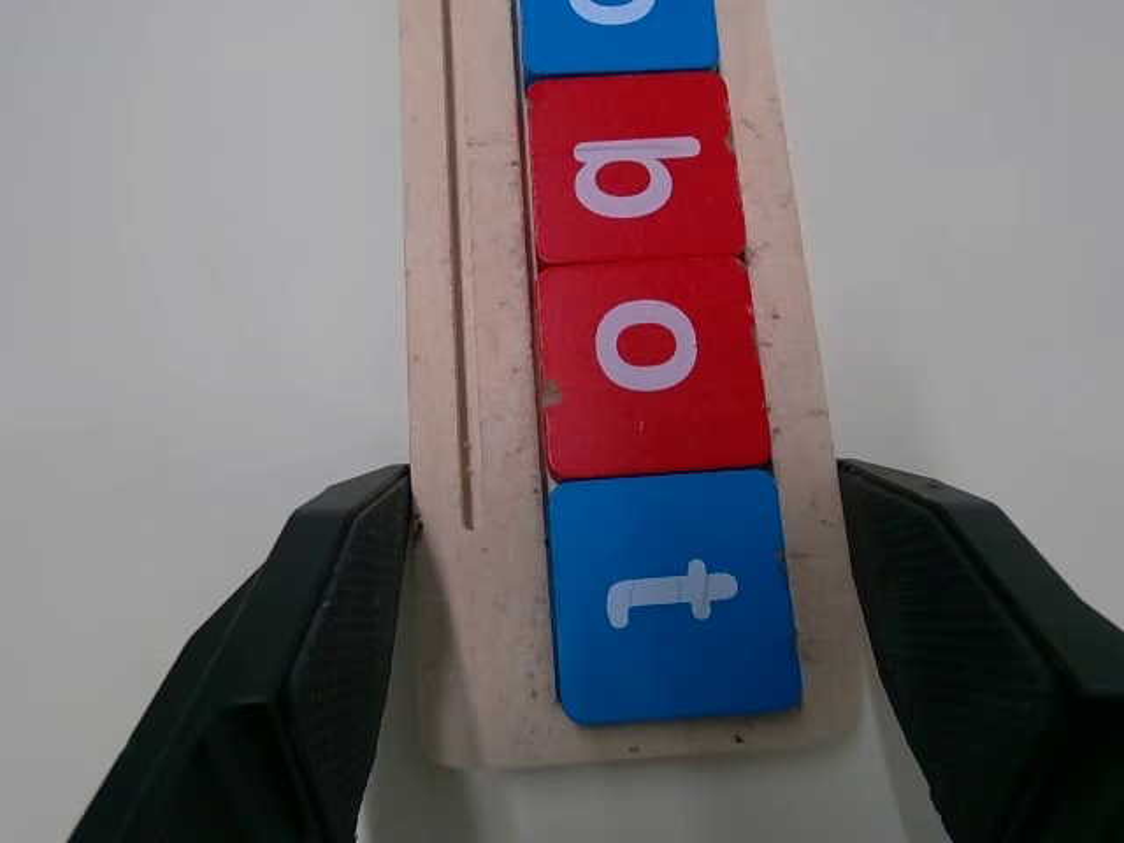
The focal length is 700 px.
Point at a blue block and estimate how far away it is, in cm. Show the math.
Position in the image: (673, 605)
Opposite edges: (664, 477), (681, 717)
Size in pixels = sqrt((681 - 664)^2 + (717 - 477)^2) = 241 px
True size: about 3.0 cm
Depth = focal length * true size / size in pixels = 700 * 3.0 / 241 = 8.7 cm
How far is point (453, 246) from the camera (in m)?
0.11
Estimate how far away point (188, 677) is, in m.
0.06
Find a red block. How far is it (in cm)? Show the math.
Position in the image: (634, 165)
Opposite edges: (532, 172), (735, 163)
Size in pixels = sqrt((735 - 532)^2 + (172 - 163)^2) = 203 px
True size: about 3.1 cm
Depth = focal length * true size / size in pixels = 700 * 3.1 / 203 = 10.7 cm
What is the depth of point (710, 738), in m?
0.09
